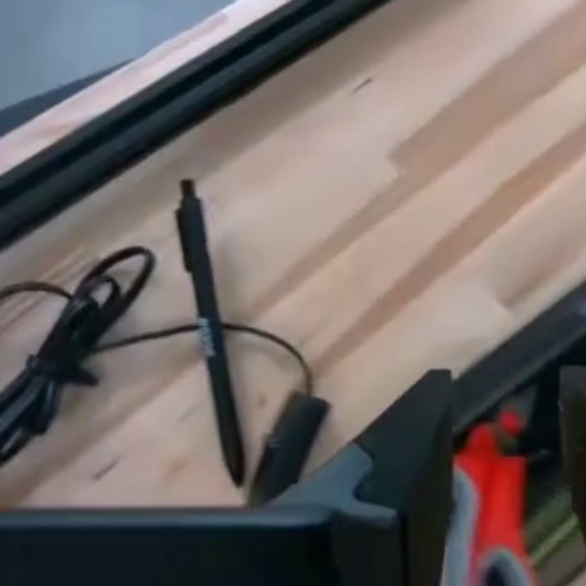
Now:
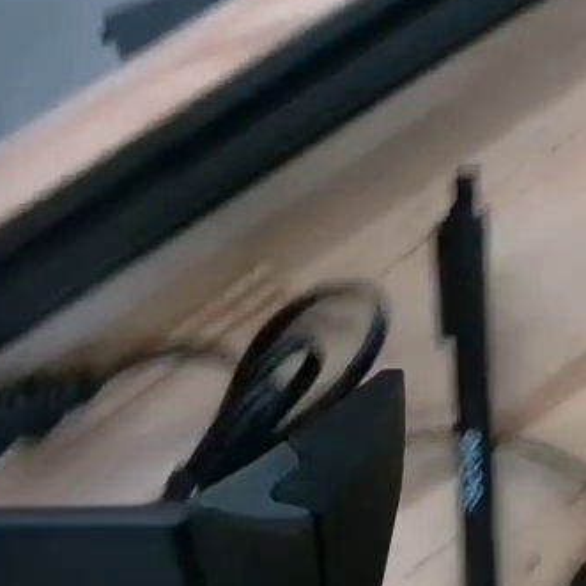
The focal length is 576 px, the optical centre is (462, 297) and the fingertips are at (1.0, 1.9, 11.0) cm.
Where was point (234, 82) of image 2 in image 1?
[59, 145]
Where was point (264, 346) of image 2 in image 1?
[85, 283]
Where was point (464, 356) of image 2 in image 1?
[198, 282]
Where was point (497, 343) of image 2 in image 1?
[222, 276]
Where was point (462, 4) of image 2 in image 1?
[192, 97]
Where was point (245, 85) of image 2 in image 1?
[65, 146]
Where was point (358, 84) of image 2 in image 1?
[136, 139]
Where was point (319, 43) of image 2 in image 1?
[107, 122]
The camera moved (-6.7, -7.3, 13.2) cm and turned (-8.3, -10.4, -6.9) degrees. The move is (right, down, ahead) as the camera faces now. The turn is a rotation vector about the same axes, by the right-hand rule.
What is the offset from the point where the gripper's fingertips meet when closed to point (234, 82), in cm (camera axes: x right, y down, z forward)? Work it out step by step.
Match in image 1: (59, 145)
Lens distortion: small
Corrected for the turn = (59, 145) rotated by (8.3, 10.4, 6.9) degrees = (206, 32)
Parallax in y = 32 - 82 = -50 px
Pixels from centre = 32 - 297 = -265 px
Depth = (focal length * move down - pixels from centre * move ahead) / parallax = (576 * (-7.3) - (-265) * 13.2) / (-50) = (-4204.8 - (-3498)) / (-50) = -706.8 / (-50) = 14.1 cm
Right of the camera = (x - centre x) * depth / focal length = (234 - 462) * 14.1 / 576 = -5.6 cm
Down from the camera = (y - centre y) * depth / focal length = (82 - 297) * 14.1 / 576 = -5.3 cm
Offset = (right, down, depth) - fingertips = (-5.6, -5.3, 14.1) - (1.0, 1.9, 11.0) = (-6.6, -7.2, 3.1) cm
Between the fingers? no
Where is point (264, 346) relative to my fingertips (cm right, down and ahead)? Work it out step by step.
Match in image 1: (85, 283)
Lens distortion: small
Corrected for the turn = (85, 283) rotated by (8.3, 10.4, 6.9) degrees = (223, 168)
Parallax in y = 168 - 346 = -178 px
Pixels from centre = 168 - 297 = -129 px
Depth = (focal length * move down - pixels from centre * move ahead) / parallax = (576 * (-7.3) - (-129) * 13.2) / (-178) = (-4204.8 - (-1702.8)) / (-178) = -2502 / (-178) = 14.1 cm
Right of the camera = (x - centre x) * depth / focal length = (264 - 462) * 14.1 / 576 = -4.8 cm
Down from the camera = (y - centre y) * depth / focal length = (346 - 297) * 14.1 / 576 = 1.2 cm
Offset = (right, down, depth) - fingertips = (-4.8, 1.2, 14.1) - (1.0, 1.9, 11.0) = (-5.8, -0.7, 3.1) cm
Between the fingers? no
